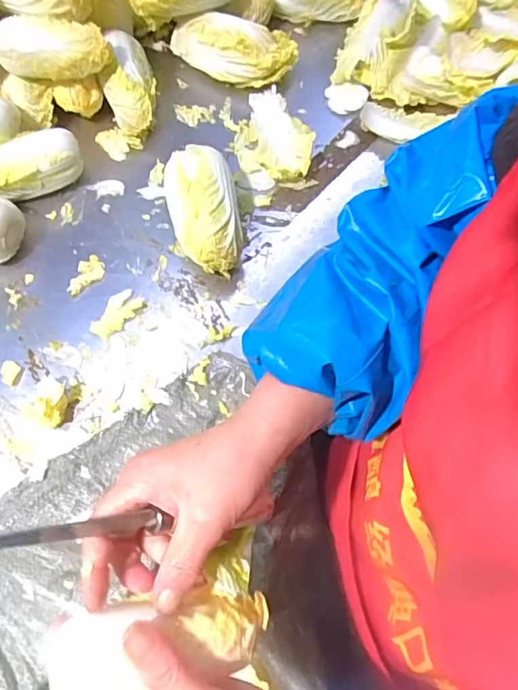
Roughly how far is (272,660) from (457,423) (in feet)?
1.16

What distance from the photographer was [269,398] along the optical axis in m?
0.34

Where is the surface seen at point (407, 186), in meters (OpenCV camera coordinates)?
(0.091, -0.099, 0.334)

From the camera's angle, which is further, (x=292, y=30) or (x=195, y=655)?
(x=292, y=30)

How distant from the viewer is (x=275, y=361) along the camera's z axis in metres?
0.34

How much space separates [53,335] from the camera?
0.55 meters

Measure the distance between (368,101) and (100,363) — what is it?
1.486 feet

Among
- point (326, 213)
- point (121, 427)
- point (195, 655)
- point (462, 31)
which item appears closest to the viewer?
point (195, 655)

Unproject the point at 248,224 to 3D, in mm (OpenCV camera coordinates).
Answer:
(-13, -139, 608)

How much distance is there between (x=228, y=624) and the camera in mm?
330

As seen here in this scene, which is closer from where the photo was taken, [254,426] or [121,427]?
[254,426]

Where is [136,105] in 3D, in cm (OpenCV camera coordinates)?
(-14.5, -28.3, 60.7)

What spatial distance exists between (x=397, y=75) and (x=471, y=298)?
49.1 cm

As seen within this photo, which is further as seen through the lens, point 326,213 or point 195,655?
point 326,213

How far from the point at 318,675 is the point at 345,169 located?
1.665 feet

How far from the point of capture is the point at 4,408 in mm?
519

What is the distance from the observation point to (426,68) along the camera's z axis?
64.5cm

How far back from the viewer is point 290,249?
1.964ft

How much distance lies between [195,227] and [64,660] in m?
0.38

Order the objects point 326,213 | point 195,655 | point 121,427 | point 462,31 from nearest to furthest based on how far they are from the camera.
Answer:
point 195,655 → point 121,427 → point 326,213 → point 462,31

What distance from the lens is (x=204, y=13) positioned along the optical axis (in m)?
0.63

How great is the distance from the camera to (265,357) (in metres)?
0.34

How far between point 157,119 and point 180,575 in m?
0.55
